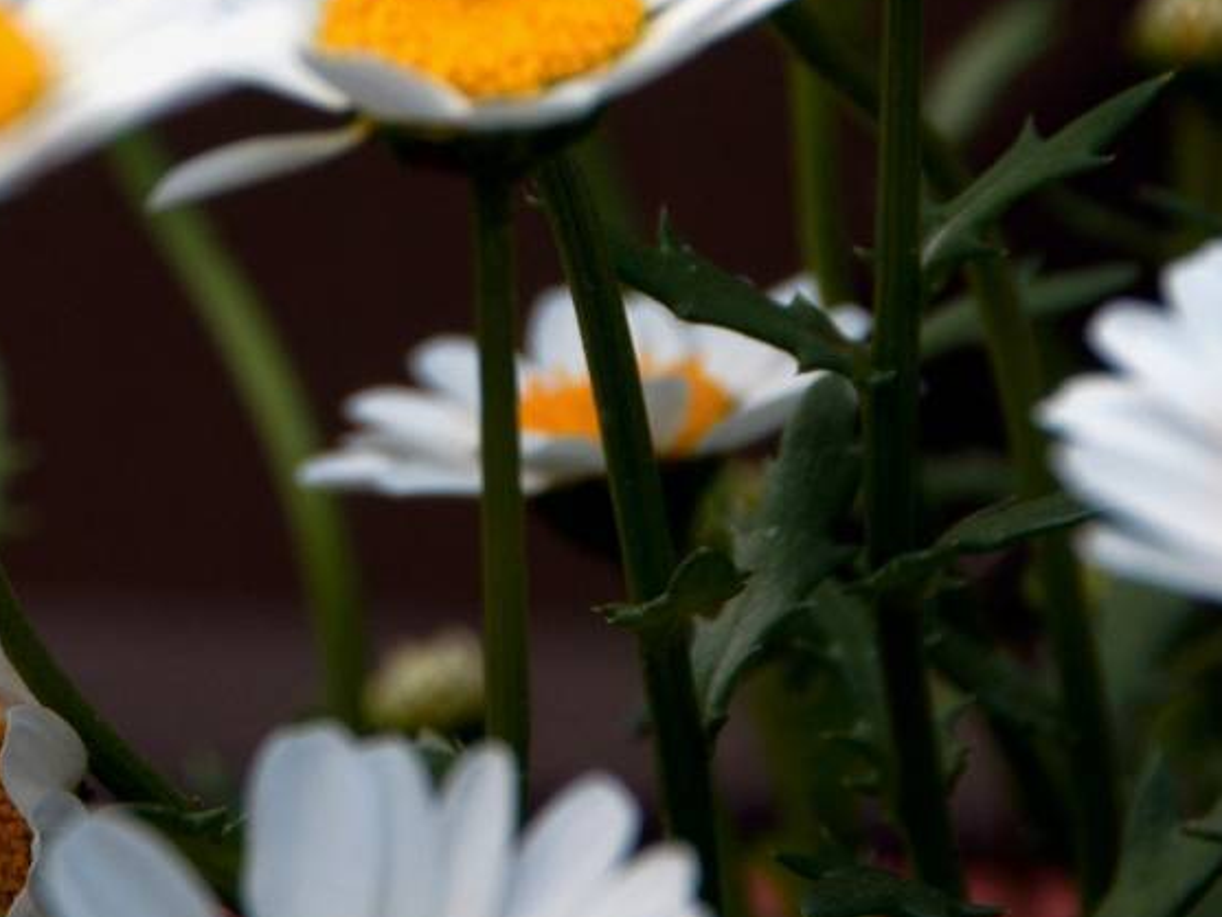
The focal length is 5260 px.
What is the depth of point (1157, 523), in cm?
23.8
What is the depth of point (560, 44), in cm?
26.3
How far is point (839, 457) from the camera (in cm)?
30.6
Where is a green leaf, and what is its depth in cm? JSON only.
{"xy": [784, 545], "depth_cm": 29.9}
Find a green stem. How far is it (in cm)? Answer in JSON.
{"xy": [904, 325], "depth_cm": 29.8}
